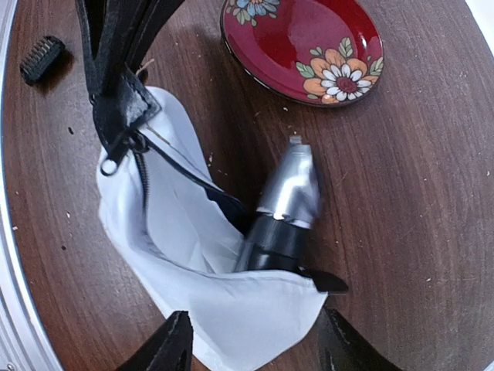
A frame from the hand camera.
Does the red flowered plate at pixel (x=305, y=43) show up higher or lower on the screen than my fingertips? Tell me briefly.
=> In the camera image, the red flowered plate at pixel (x=305, y=43) appears higher than the fingertips.
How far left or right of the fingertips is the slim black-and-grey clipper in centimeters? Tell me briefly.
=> Just about 1.9 cm to the right.
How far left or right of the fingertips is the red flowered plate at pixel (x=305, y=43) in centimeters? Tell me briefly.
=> Just about 4.8 cm to the right.
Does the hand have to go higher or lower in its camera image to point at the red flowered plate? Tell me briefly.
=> Up, toward the red flowered plate.
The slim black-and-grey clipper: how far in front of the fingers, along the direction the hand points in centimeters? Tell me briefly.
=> Looks like 8.4 cm.
